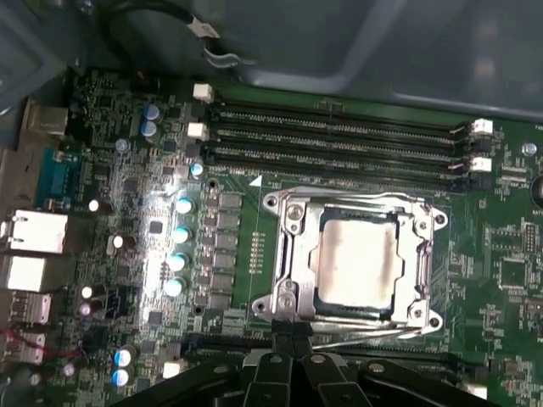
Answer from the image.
Query: Tell me how far into the scene the cpu near <356, 259> sits, measured from the camera. Reply in plain English.
Result: The cpu near <356, 259> sits about 17.5cm away.
Query: Where along the depth axis is the metal-framed socket near <293, 255>, counting from the camera? Reply in plain English.
Result: 17.6cm from the camera.
Query: The spot at <323, 264> is how far from the camera? Reply in plain English.
Result: Around 17.4cm.
Query: Can you tell how far the spot at <257, 52> is from the camera? Reply in plain English.
Result: Close to 16.2cm.
Query: I want the depth gap: how far behind the spot at <81, 220> is the spot at <456, 203>? Reply in plain English.
Result: Around 2.9cm, I think.
